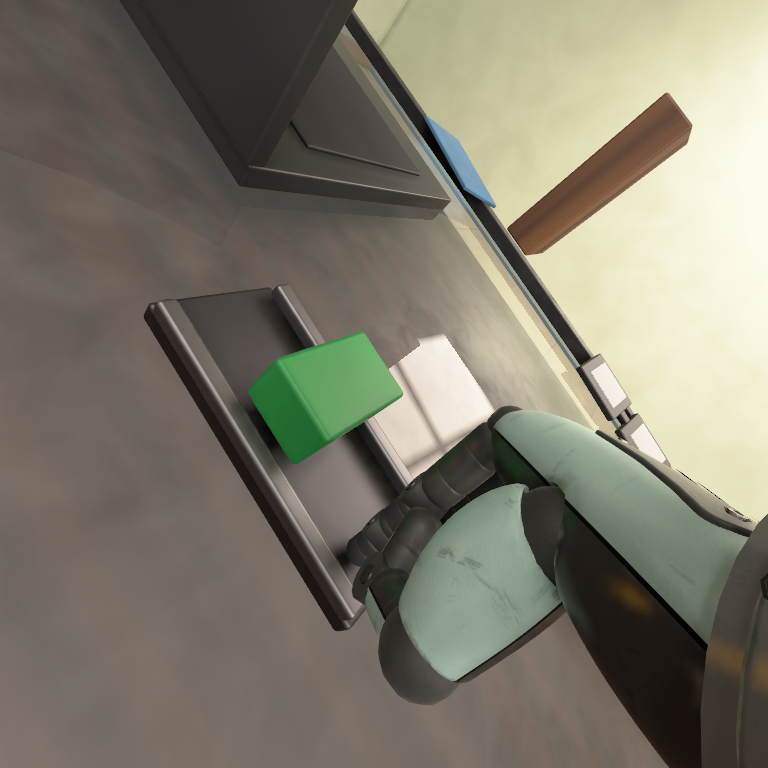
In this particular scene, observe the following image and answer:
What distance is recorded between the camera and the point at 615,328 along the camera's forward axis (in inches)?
125.52

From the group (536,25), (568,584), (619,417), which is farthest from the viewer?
(536,25)

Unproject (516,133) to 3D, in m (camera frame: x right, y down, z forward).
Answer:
(1.065, -2.013, 3.166)

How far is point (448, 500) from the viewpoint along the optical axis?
0.126 m

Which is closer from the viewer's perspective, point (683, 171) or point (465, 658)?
point (465, 658)

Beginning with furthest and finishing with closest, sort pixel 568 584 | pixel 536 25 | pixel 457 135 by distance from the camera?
1. pixel 457 135
2. pixel 536 25
3. pixel 568 584

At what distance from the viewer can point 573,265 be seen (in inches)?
126.78

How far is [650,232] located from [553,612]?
3.598 m

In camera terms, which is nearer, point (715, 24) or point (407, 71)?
point (715, 24)

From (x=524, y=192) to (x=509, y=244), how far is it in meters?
3.148

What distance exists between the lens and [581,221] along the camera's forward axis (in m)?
0.347

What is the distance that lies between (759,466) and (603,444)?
4.018 m

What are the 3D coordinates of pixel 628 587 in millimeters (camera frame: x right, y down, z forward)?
(33, 27, 52)

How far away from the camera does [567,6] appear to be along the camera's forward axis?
2.768 metres

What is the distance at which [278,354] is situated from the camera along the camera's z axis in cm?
17.5

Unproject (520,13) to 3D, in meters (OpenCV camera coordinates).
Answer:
(1.014, -2.751, 2.925)

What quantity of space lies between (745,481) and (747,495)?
119mm

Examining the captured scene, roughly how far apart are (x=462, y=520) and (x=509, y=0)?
4.167m

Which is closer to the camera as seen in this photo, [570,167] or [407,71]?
[570,167]

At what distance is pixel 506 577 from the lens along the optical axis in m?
0.069

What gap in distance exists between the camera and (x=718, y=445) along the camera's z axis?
3.040 meters

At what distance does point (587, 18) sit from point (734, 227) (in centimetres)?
175.8

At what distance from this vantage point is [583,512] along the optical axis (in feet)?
0.212
